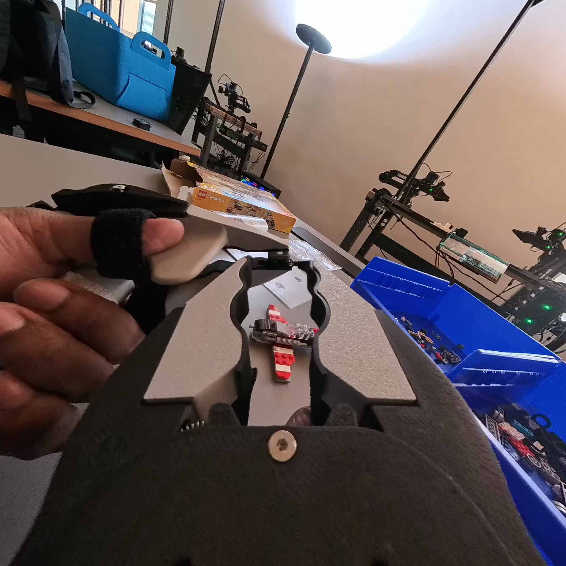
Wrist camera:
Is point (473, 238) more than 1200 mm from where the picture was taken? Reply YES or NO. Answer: YES
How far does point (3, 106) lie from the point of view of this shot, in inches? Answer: 28.2 in, roughly.
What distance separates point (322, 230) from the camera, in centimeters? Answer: Looks like 303.8 cm.
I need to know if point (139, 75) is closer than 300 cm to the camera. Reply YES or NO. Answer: YES
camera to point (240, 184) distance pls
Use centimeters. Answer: I'd estimate 65.9 cm.
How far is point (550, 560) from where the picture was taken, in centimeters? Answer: Depth: 18.1 cm.
